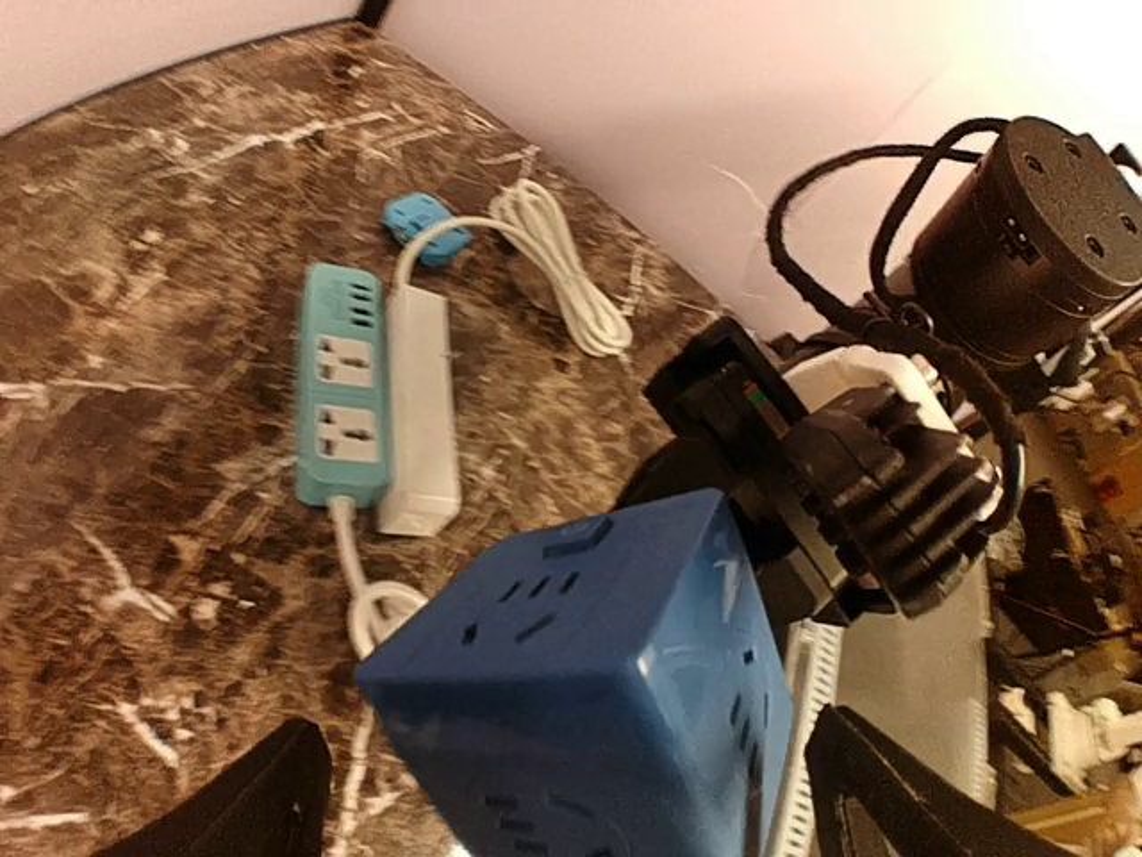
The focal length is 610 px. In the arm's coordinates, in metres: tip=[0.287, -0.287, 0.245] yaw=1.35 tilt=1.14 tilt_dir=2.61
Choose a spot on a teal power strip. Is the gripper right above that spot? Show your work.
Teal power strip: pixel (341, 384)
Where the gripper would land: (570, 755)
Error right in the picture: about -0.025 m
Error up in the picture: about 0.212 m
Picture right, in the arm's axes = (cos(yaw), sin(yaw)) = (cos(1.35), sin(1.35)) = (0.219, 0.976)
Picture up, in the arm's axes = (-sin(yaw), cos(yaw)) = (-0.976, 0.219)
Move = error right * picture right + error up * picture up = -0.025 * (0.219, 0.976) + 0.212 * (-0.976, 0.219) = (-0.212, 0.022) m
Goal = tip + move = (0.287, -0.287) + (-0.212, 0.022) = (0.075, -0.265) m
Length of the move = sqrt((-0.212)^2 + 0.022^2) = 0.213 m
Lined up (within 0.02 m)? 0.213 >= 0.02, so no
